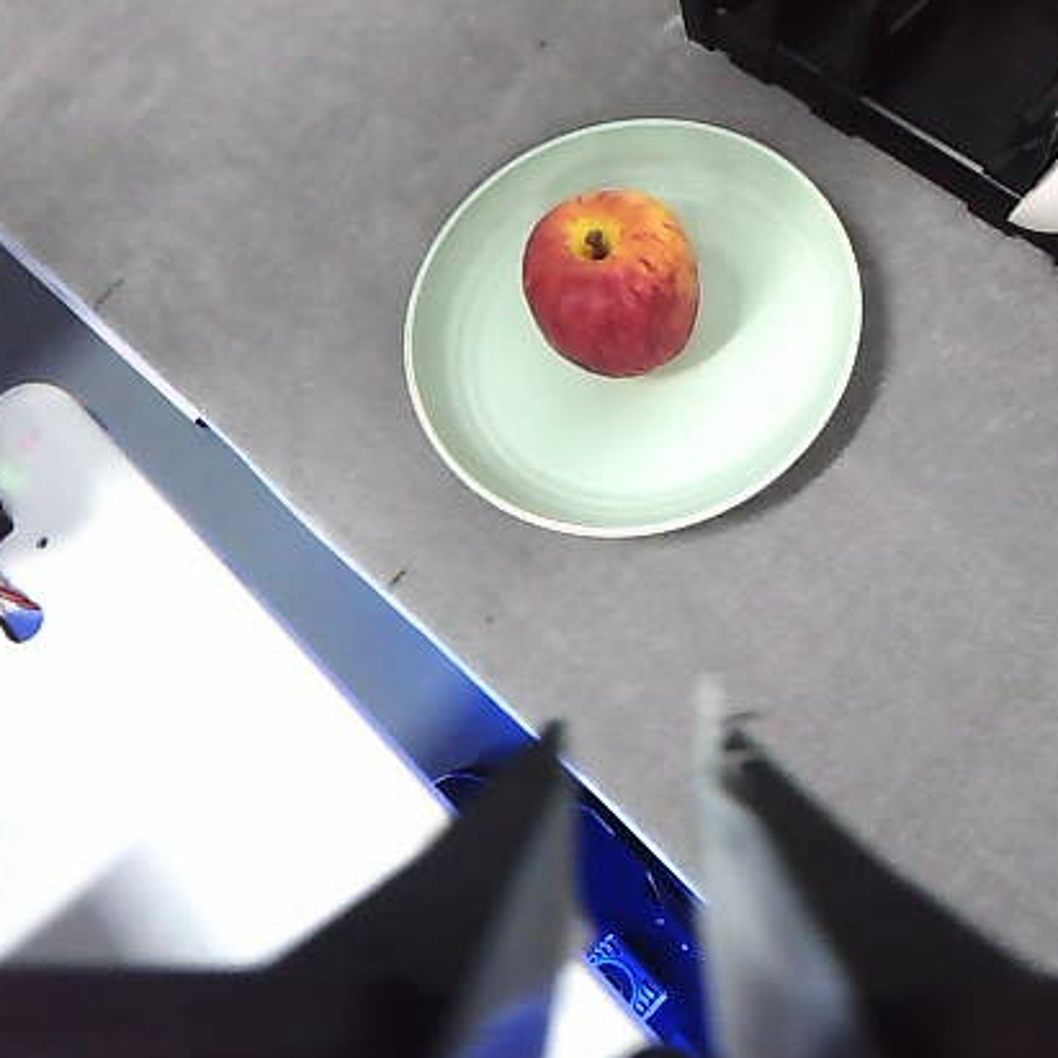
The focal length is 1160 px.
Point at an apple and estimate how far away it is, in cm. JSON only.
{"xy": [611, 281], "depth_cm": 45.1}
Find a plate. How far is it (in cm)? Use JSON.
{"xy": [752, 328], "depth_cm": 50.2}
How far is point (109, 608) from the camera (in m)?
0.519
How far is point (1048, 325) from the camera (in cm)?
48.7
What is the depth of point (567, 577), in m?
0.488
